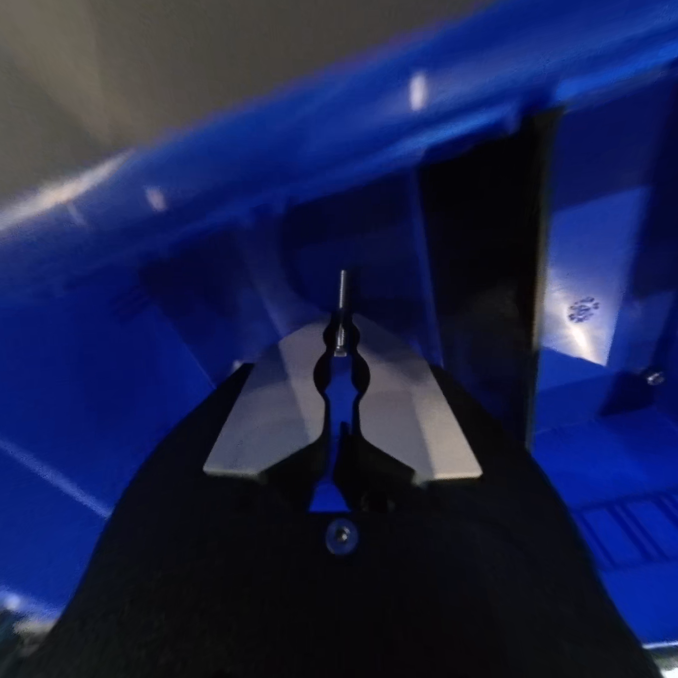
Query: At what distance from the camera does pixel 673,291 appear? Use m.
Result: 0.142
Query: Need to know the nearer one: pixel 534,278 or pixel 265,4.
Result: pixel 534,278
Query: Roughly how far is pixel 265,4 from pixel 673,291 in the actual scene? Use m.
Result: 0.213
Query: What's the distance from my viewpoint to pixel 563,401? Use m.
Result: 0.178
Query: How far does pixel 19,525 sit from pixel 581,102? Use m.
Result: 0.222
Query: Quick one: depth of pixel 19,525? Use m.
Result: 0.077
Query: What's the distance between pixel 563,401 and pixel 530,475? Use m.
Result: 0.151
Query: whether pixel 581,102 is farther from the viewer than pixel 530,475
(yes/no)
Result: Yes.
